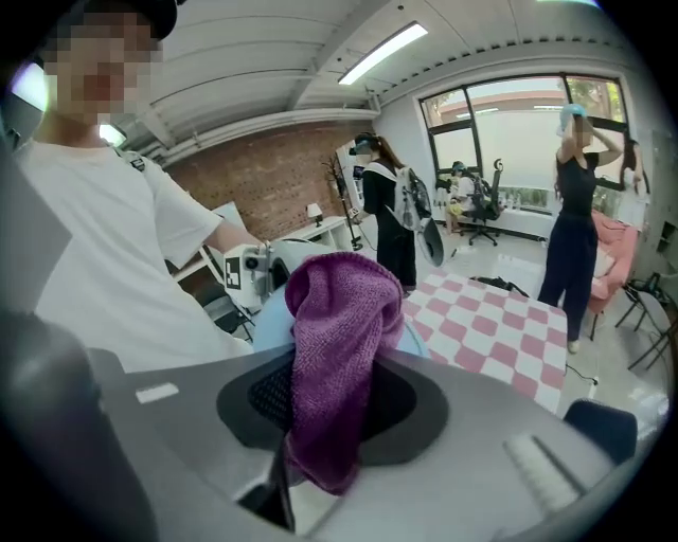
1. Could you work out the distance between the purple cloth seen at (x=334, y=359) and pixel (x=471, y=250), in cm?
288.7 centimeters
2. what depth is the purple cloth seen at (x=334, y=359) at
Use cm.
8.1 centimeters
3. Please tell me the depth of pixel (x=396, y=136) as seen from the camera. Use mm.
2834 millimeters
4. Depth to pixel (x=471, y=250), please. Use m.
2.027 meters
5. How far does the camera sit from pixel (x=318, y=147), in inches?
107.3 inches
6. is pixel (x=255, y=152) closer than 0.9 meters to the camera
Nope
